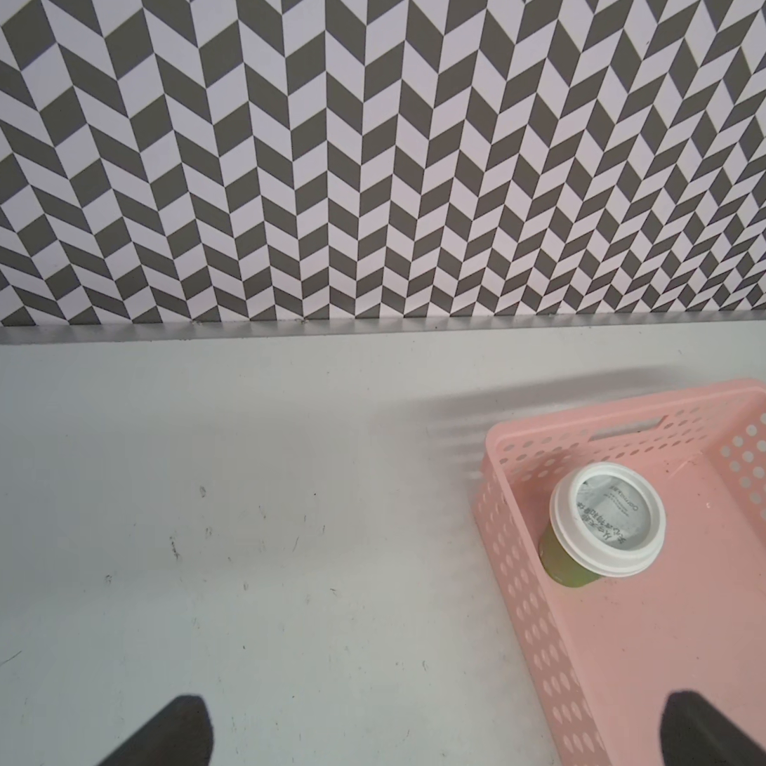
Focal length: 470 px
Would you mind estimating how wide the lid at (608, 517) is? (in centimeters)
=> Roughly 7.1 cm
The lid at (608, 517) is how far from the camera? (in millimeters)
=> Roughly 310 mm
